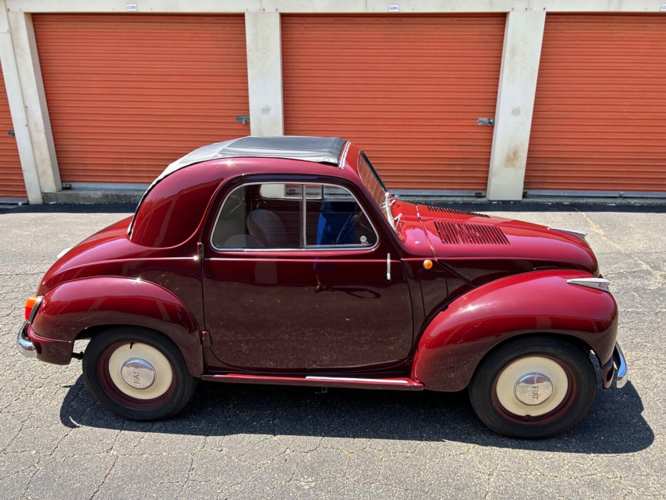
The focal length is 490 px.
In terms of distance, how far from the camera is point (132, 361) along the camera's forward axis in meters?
3.13

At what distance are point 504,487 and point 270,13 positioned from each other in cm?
742

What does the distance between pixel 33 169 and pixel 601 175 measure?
10.1 meters

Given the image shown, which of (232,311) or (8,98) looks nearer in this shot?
(232,311)

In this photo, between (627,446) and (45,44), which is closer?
(627,446)

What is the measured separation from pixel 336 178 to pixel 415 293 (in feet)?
2.79

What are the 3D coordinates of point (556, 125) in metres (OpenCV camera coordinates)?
(3.79, -2.11, 8.22)

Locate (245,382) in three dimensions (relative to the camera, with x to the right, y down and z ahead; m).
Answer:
(-0.56, 0.85, 3.12)

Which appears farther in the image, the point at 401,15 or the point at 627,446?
the point at 401,15

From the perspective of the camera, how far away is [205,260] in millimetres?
2967

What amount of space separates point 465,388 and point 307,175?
68.1 inches

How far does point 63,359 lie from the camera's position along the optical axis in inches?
124

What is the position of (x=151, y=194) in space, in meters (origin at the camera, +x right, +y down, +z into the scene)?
(-1.15, -0.35, 3.09)

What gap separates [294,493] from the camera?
8.66ft

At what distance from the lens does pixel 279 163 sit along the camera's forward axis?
9.77 feet

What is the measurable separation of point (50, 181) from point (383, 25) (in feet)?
21.2

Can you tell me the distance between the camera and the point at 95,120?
8.54m

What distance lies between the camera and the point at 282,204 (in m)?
3.19

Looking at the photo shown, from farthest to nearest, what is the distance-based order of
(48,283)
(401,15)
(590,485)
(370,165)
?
(401,15)
(370,165)
(48,283)
(590,485)

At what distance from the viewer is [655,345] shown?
4.05m

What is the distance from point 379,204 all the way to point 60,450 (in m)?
2.48

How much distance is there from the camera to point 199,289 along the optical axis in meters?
3.00

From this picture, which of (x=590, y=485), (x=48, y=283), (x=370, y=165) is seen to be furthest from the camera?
(x=370, y=165)
